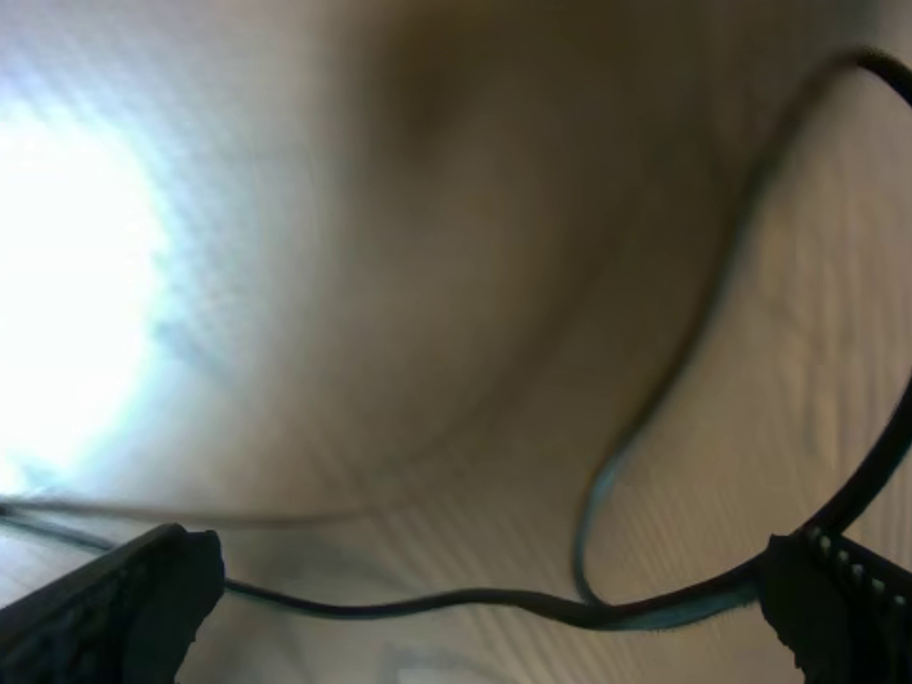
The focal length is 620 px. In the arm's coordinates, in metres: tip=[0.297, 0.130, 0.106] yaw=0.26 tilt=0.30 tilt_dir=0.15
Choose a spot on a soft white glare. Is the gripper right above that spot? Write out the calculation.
Soft white glare: pixel (21, 217)
Going straight down, the gripper lands at: (382, 279)
Offset right in the picture ~ -0.092 m
Offset up in the picture ~ 0.028 m
Picture right, in the arm's axes = (cos(yaw), sin(yaw)) = (cos(0.26), sin(0.26)) = (0.966, 0.257)
Picture up, in the arm's axes = (-sin(yaw), cos(yaw)) = (-0.257, 0.966)
Move = offset right * picture right + offset up * picture up = -0.092 * (0.966, 0.257) + 0.028 * (-0.257, 0.966) = (-0.096, 0.003) m
New position = tip + move = (0.297, 0.130) + (-0.096, 0.003) = (0.201, 0.133) m
Length of the move = sqrt((-0.096)**2 + 0.003**2) = 0.096 m
Lined up (within 0.02 m)? 0.096 >= 0.02, so no
